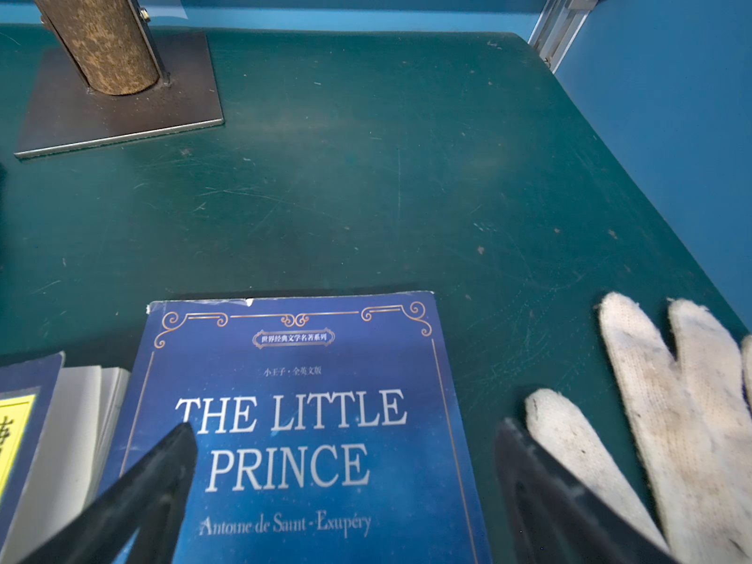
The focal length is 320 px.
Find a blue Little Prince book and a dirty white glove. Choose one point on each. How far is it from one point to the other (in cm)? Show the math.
Blue Little Prince book: at (311, 386), depth ~ 15.5 cm
Dirty white glove: at (674, 414), depth ~ 15.5 cm
Gap across the image ~ 17.9 cm
Depth gap = 15.5 - 15.5 = 0.0 cm
Straight-line distance = sqrt(gap across the image**2 + depth gap**2) = sqrt(17.9**2 + 0.0**2) = 17.9 cm
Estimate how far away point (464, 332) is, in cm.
18.2
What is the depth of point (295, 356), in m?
0.16
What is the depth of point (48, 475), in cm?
12.9
